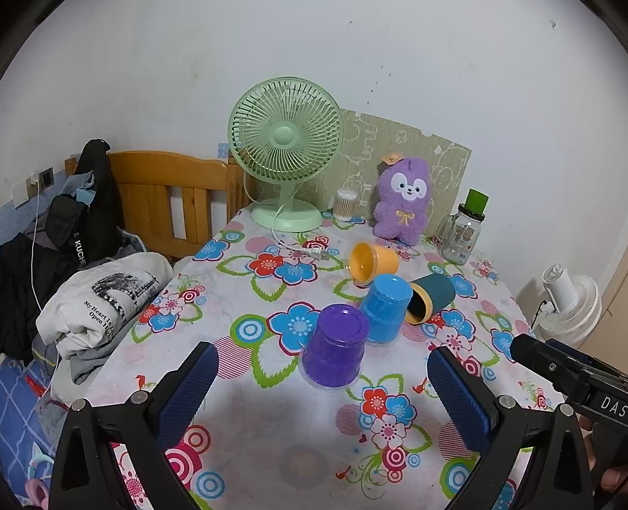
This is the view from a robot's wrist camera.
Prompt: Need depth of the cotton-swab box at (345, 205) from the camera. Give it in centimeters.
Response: Looks like 64.1 centimeters.

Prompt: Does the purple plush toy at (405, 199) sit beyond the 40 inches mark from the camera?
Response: no

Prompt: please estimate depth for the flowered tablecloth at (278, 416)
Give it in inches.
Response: The flowered tablecloth at (278, 416) sits about 8.5 inches away.

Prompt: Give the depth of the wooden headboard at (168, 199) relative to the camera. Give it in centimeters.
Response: 72.5 centimeters from the camera.

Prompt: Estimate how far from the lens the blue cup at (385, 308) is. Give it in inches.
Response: About 11.4 inches from the camera.

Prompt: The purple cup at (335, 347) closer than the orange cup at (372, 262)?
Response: yes

